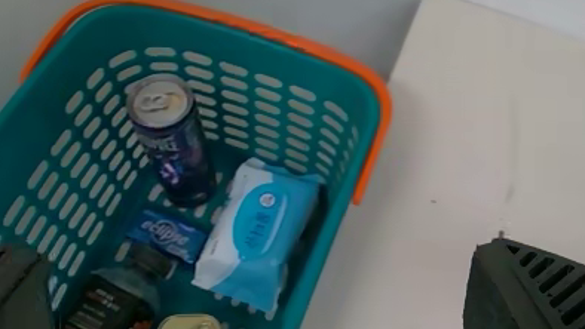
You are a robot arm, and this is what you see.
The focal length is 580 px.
[request] To spot the small blue box at x=171, y=233 near the end of an edge-to-edge sweep of the photo, should the sweep begin at the right or left edge?
[reply] right
[request] Is the small blue box at x=171, y=233 neither left of the centre nor in the exact middle of the photo?
[reply] no
